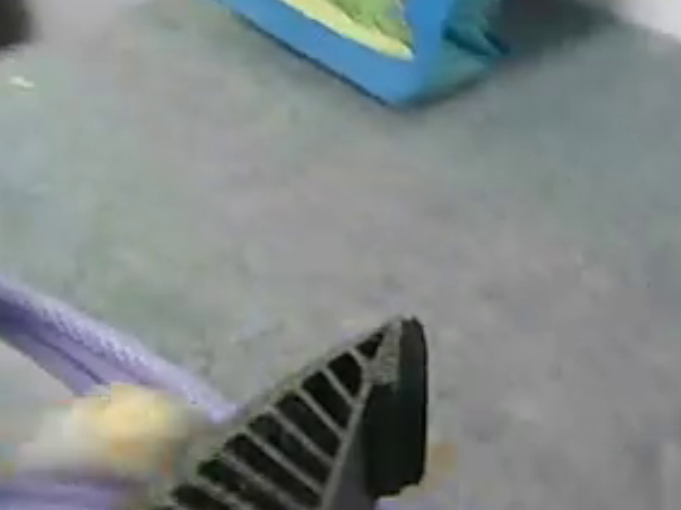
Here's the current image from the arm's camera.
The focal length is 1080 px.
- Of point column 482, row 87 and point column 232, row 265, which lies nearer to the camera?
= point column 232, row 265
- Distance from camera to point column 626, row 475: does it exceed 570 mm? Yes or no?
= No
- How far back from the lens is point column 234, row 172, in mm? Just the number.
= 541
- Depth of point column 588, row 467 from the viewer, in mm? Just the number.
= 374
